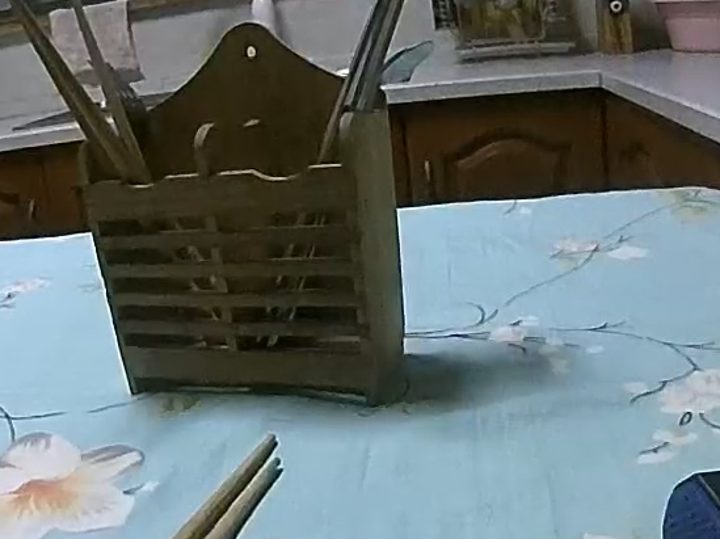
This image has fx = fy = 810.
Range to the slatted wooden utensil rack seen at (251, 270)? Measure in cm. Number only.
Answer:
38.9
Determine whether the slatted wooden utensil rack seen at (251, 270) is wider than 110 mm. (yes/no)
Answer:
yes
